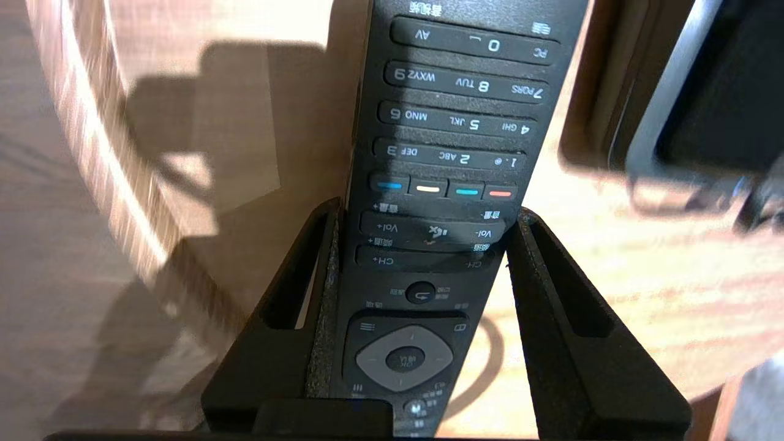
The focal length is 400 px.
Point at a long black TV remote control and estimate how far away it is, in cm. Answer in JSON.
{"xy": [467, 59], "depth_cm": 8.7}
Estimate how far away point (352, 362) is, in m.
0.120
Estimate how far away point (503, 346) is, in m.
0.204
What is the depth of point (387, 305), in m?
0.114
